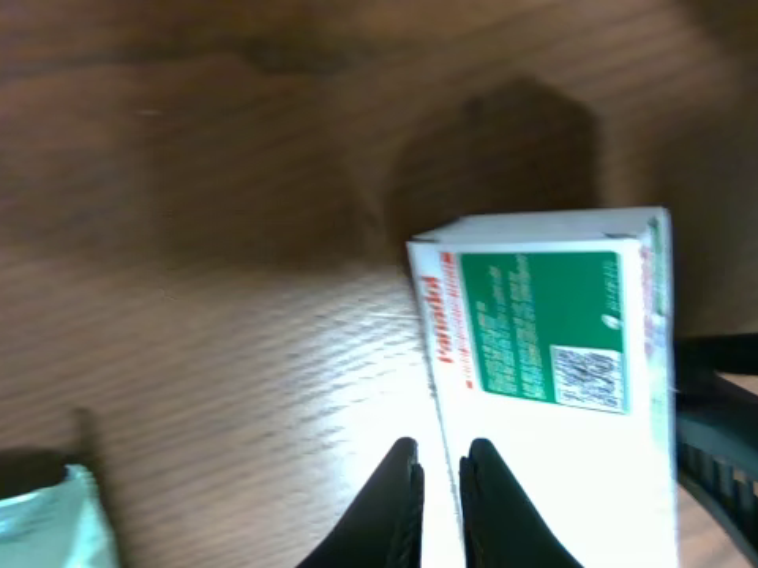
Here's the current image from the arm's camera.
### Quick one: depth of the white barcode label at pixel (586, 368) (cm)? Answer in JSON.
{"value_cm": 10.3}

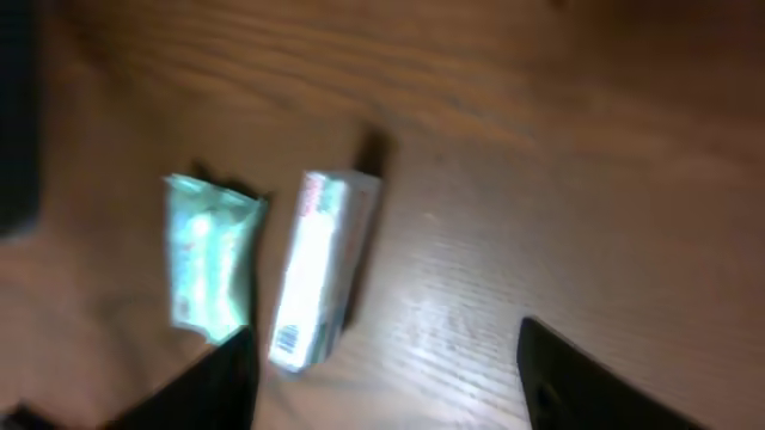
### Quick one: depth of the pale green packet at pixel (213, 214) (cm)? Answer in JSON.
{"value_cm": 27.1}

